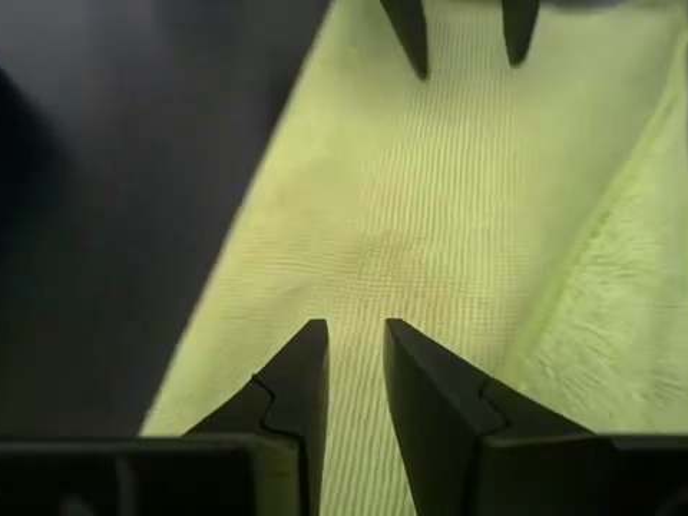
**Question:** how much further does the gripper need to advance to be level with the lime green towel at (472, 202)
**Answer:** Approximately 68 mm.

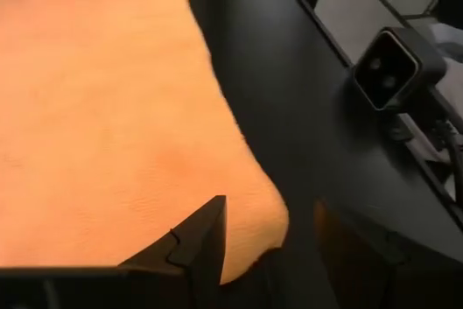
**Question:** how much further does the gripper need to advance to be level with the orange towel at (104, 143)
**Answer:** Approximately 50 mm.

